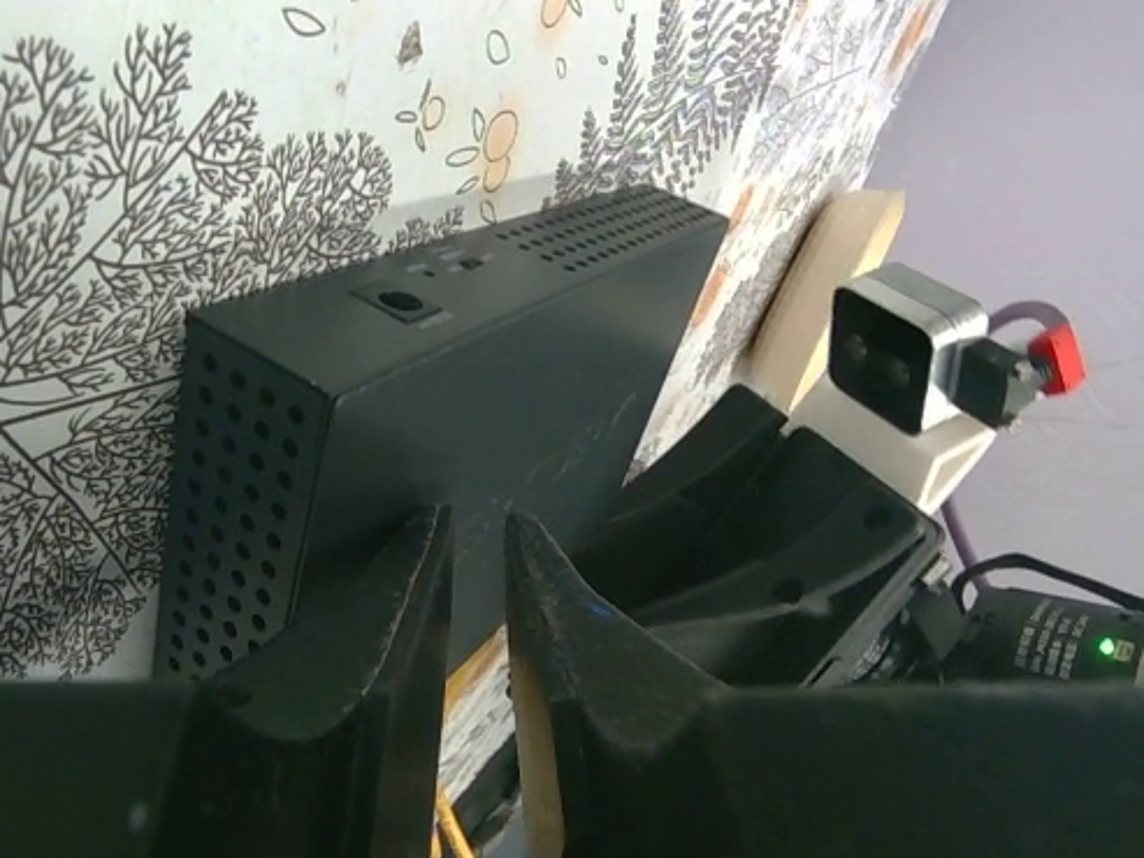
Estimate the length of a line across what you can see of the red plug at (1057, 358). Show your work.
Real size ≈ 1.8 cm
Edge pixels: (1048, 333), (1069, 390)
Size in pixels = √((1069 - 1048)² + (390 - 333)²) = 61 px
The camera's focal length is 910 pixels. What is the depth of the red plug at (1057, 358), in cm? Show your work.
Distance = focal length · real size / size in pixels = 910 · 1.8 / 61 = 26.9 cm
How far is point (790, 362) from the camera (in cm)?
51.1
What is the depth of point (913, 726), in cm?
3.2
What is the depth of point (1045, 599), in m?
0.31
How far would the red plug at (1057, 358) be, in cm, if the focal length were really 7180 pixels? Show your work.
Distance = focal length · real size / size in pixels = 7180 · 1.8 / 61 = 211.9 cm
